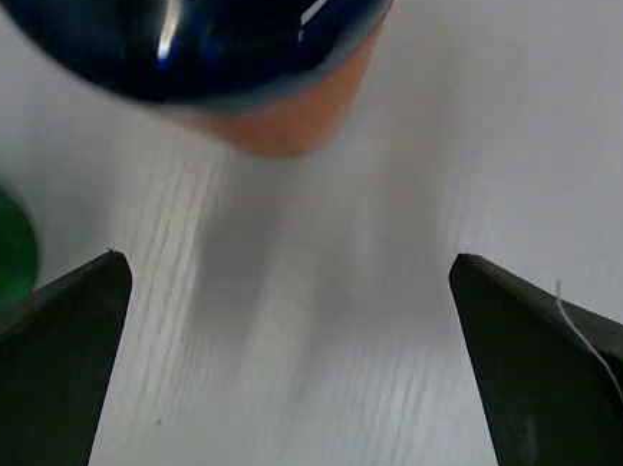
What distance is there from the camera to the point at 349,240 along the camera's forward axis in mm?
198

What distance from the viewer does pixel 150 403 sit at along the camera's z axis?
8.02 inches

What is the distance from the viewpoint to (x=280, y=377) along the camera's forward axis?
0.20 meters

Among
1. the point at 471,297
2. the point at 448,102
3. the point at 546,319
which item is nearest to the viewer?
the point at 546,319

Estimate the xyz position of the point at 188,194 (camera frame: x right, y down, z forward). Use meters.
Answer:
(-0.044, -0.014, 0.198)

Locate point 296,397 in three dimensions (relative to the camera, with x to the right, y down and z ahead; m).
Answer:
(-0.005, 0.059, 0.202)

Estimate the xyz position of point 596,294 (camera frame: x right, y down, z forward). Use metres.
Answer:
(0.099, 0.021, 0.197)

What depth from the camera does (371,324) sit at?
20.0cm

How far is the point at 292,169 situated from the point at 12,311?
4.40 inches

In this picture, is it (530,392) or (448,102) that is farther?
(448,102)

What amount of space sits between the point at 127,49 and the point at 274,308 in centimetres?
14.6

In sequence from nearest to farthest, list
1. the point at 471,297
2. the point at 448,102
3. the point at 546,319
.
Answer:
the point at 546,319 < the point at 471,297 < the point at 448,102

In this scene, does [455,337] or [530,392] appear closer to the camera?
[530,392]

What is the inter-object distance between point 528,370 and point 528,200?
0.332ft

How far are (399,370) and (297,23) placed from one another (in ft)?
0.52

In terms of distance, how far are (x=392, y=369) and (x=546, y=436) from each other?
3.99 inches

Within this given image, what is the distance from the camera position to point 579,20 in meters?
0.19

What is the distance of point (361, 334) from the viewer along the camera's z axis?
20.0 centimetres

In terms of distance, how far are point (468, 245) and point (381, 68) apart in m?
0.07

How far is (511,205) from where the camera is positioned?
0.20 metres

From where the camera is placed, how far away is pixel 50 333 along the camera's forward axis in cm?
10.4

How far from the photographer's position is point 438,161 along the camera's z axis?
0.639 feet
